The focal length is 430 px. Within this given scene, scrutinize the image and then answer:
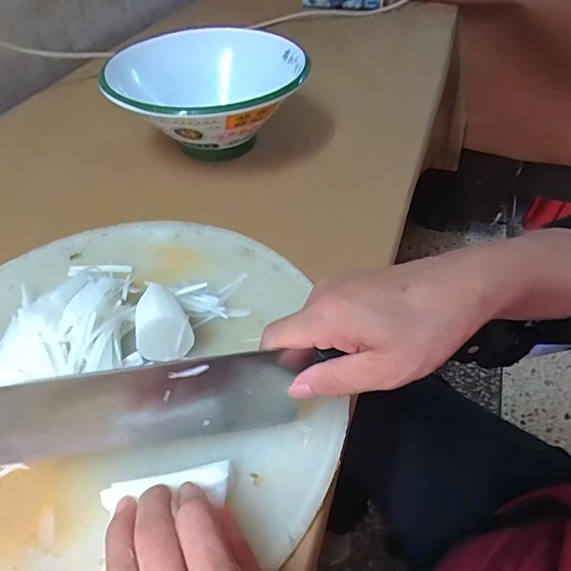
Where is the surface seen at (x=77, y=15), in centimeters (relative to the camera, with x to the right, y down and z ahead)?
(-39.7, -51.7, 81.6)

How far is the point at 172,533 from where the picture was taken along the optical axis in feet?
0.675

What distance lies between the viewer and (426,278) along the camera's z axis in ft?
0.704

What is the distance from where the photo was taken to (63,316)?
0.313 meters

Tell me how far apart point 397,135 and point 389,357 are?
1.907 feet

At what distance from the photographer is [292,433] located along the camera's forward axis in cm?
29.0

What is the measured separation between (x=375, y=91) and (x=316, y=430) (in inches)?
21.08

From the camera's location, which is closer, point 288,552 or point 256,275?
point 288,552

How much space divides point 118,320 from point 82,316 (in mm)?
29

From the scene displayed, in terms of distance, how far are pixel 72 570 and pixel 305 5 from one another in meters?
1.088

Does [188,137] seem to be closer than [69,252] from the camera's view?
No

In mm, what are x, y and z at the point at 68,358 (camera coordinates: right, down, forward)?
(-154, 51, 302)

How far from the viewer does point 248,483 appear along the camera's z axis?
10.68 inches

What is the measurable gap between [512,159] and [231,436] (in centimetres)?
125.3

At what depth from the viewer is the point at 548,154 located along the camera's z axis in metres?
1.191

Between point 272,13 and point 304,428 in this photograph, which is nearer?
point 304,428

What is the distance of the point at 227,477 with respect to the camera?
26.0 centimetres

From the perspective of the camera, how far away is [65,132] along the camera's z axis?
0.523 meters

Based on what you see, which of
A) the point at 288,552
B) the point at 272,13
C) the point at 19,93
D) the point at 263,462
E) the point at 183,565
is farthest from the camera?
the point at 272,13

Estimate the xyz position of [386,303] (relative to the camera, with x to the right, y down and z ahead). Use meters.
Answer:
(0.049, 0.008, 0.206)

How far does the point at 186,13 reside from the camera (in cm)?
115.3

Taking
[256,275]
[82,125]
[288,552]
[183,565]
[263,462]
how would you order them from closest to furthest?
[183,565]
[288,552]
[263,462]
[256,275]
[82,125]

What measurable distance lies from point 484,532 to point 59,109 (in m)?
0.624
